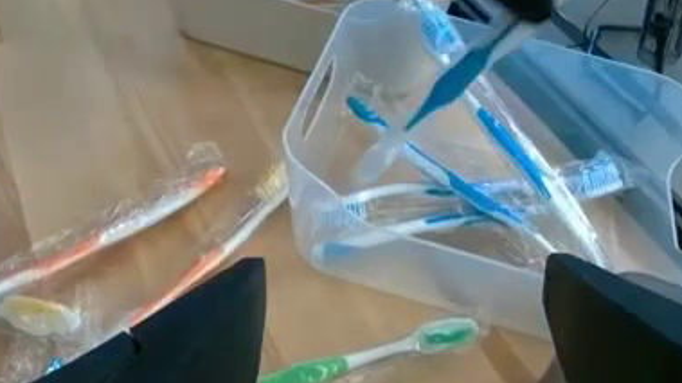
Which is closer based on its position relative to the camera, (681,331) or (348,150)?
(681,331)

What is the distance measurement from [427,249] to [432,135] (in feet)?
0.414

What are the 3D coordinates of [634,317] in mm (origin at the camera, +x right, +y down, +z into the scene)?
(39, 17, 77)

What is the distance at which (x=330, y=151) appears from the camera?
0.329m

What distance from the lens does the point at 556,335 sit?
0.100 metres

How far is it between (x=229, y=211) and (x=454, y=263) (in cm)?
12.6

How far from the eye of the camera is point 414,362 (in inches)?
10.94

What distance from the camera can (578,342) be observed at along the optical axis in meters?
0.092

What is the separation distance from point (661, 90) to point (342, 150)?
0.177 m

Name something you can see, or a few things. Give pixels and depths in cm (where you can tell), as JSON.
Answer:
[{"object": "green toothbrush", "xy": [349, 365], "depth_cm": 27.4}, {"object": "clear bin", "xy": [673, 148]}]

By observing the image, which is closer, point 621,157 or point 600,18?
point 621,157

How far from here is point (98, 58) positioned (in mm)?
382

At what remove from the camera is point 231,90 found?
14.95 inches

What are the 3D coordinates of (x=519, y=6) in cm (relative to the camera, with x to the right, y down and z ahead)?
(6.7, -7.0, 21.7)

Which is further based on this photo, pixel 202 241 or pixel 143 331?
pixel 202 241

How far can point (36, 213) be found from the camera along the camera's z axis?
1.001ft

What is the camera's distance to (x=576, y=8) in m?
2.050

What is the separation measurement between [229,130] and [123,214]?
8.3cm
